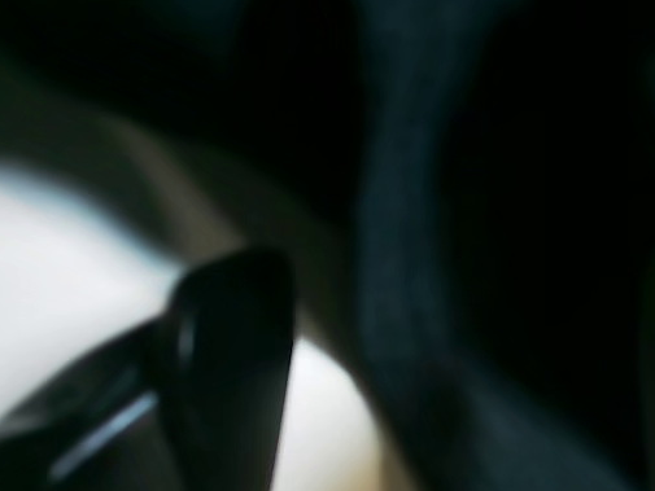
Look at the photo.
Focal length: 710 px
d(point column 344, row 262, point column 415, row 469) (centimetres): 5
more remote of point column 173, row 121 and point column 160, row 371: point column 173, row 121
range point column 199, row 180 to point column 136, row 289 (centimetres): 2
point column 173, row 121–point column 160, row 371 distance (centimetres): 7
